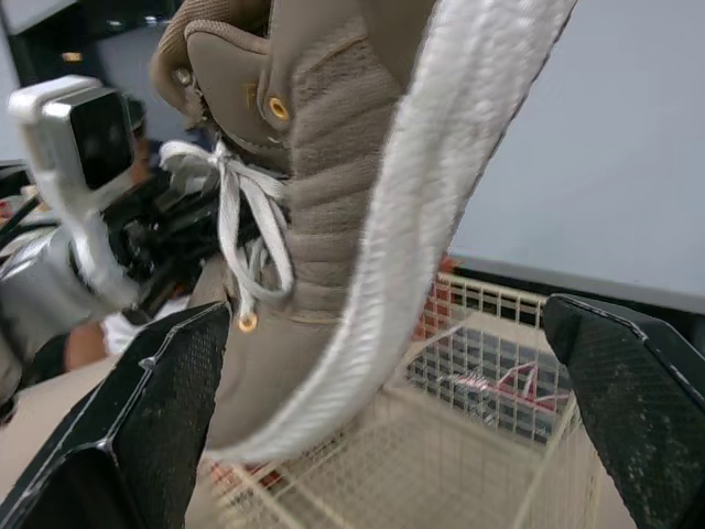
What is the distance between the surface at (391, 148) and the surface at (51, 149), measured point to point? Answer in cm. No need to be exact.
16 cm
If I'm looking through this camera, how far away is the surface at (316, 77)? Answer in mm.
109 mm
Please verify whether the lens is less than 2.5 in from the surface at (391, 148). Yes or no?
No
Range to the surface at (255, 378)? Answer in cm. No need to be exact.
17 cm
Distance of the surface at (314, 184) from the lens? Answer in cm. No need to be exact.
13 cm
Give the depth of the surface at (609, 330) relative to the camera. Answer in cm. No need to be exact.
8 cm
